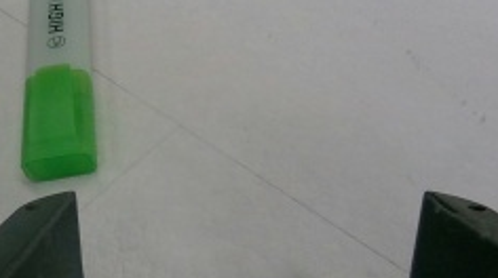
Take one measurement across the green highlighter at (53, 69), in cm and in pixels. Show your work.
Real size ≈ 2.2 cm
Opposite edges: (28, 69), (89, 69)
Apparent size = 89 - 28 = 61 px
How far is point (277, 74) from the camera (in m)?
0.182
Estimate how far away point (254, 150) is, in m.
0.162
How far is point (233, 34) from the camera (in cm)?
19.7
